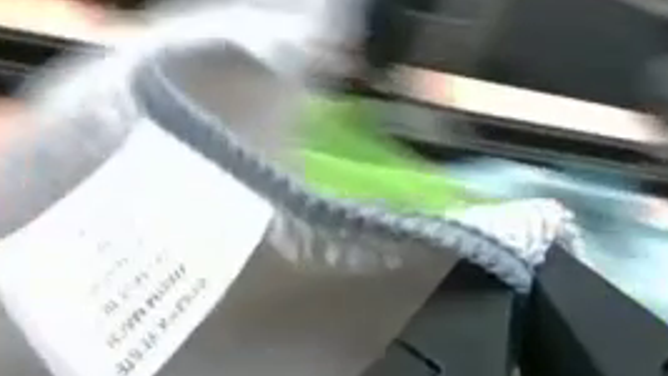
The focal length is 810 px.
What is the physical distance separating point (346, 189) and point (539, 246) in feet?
1.541

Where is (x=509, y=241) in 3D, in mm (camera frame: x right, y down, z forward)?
(22, 7, 100)

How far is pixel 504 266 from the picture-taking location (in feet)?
0.309

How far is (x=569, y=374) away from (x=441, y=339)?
1.3 cm

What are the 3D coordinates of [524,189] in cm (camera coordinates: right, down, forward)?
(14.9, 0.1, 62.4)

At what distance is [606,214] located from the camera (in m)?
0.631

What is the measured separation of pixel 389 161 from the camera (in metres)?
0.621

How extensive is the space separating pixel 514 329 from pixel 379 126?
592 mm

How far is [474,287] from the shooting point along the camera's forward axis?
89 millimetres

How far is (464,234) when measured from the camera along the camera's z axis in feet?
0.340

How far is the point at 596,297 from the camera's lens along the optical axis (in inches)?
3.29

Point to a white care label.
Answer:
(126, 279)

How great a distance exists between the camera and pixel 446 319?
7.9 cm

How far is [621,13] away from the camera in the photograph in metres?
2.008
